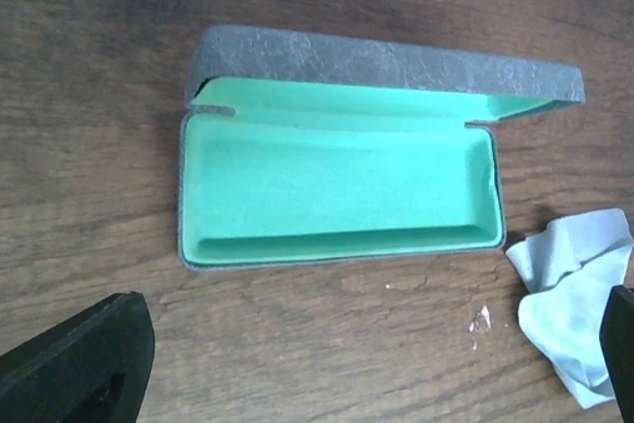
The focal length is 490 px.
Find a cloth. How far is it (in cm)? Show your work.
Pixel: (570, 265)
Opposite edges: (565, 217), (597, 403)
Size in the image = √((597 − 565)² + (403 − 217)²) = 189 px
Physical size ≈ 10.0 cm
Distance = focal length × physical size ÷ size in the image = 490 × 10.0 ÷ 189 = 25.9 cm
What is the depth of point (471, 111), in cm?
25.2
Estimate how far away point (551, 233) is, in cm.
27.7
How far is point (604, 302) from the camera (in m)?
0.291
